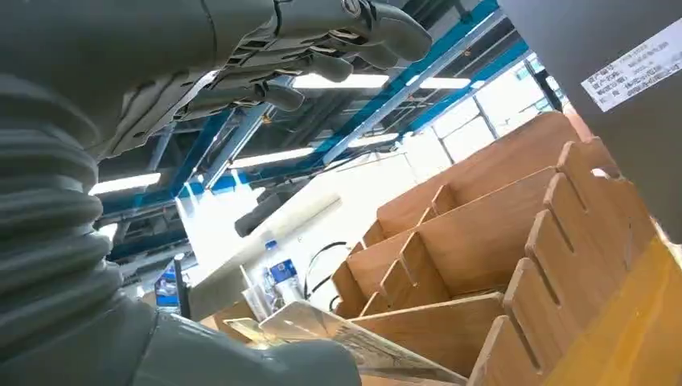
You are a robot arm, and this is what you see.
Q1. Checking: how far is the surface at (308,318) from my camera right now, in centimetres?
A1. I'd say 12.4 centimetres.

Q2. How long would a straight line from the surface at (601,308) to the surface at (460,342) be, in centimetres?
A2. Straight line: 5.6 centimetres.

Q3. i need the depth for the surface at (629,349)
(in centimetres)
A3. Depth: 13.0 centimetres.

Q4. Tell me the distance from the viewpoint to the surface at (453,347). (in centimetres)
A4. Approximately 13.9 centimetres.

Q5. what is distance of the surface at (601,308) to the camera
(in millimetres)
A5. Estimated at 132 millimetres.

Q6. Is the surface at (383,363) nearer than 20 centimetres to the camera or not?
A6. Yes.

